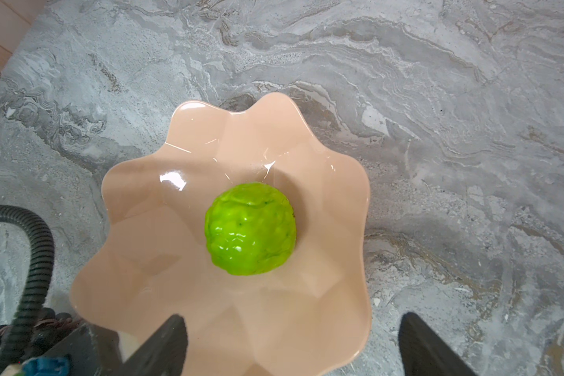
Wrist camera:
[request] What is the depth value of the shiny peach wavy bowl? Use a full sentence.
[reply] The camera's distance to the shiny peach wavy bowl comes out to 21.5 cm.
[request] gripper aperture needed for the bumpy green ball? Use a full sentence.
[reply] To grasp the bumpy green ball, the gripper must open about 6.8 cm.
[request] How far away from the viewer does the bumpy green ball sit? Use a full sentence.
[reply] Seen from the camera, the bumpy green ball lies at a depth of 18.8 cm.
